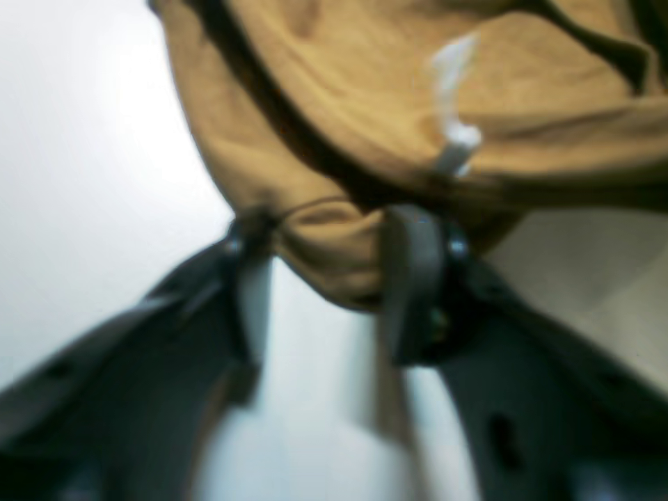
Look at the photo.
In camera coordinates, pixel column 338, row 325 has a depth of 11.6 centimetres.
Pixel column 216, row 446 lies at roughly 10.1 centimetres from the camera.
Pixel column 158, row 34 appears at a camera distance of 12.0 centimetres.
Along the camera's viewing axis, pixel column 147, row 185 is 10.9 centimetres out.
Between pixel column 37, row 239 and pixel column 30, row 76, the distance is 4.8 centimetres.
